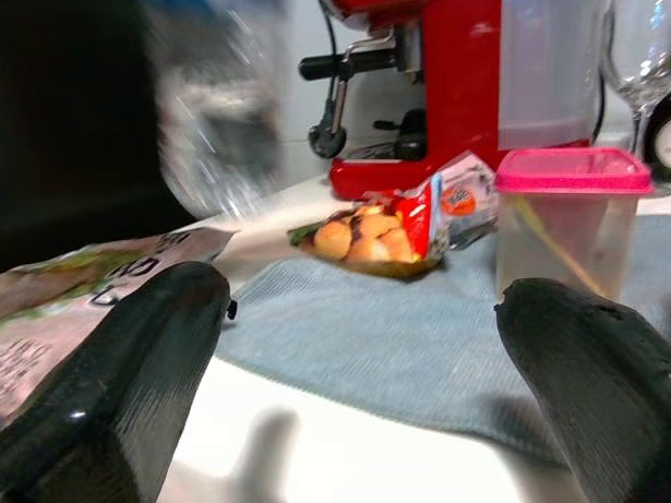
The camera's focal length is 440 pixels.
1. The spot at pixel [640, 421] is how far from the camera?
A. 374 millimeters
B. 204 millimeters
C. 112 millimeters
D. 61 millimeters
D.
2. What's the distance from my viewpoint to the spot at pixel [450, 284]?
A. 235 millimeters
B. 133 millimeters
A.
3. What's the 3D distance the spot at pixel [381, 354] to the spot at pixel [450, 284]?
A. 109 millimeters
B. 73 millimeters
B.
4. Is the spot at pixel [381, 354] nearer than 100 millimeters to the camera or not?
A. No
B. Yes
A.
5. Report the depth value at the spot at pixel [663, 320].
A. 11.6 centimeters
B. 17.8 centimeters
B.
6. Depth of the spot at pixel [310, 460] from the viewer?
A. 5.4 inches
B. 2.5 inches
A.
